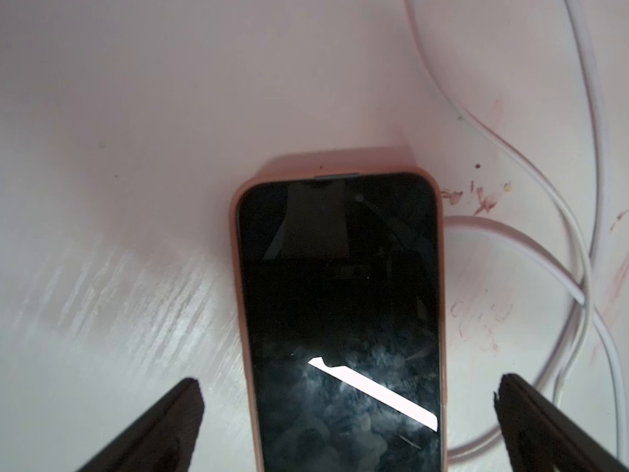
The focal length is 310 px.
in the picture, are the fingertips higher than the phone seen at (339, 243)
no
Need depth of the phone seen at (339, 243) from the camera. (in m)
approximately 0.108 m
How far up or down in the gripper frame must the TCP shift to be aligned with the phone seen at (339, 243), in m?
0.032 m up
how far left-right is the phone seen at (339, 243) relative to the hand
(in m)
0.004 m left
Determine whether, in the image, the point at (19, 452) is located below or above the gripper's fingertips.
below
